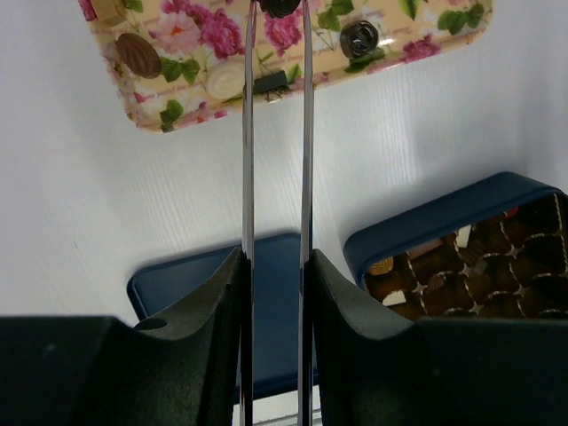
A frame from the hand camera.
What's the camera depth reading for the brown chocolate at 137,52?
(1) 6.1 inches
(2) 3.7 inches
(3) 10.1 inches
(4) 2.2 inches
3
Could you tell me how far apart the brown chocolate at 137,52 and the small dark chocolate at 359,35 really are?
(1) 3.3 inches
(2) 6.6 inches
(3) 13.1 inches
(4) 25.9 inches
2
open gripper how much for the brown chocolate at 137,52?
0.9 inches
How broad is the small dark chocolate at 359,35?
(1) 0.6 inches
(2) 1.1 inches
2
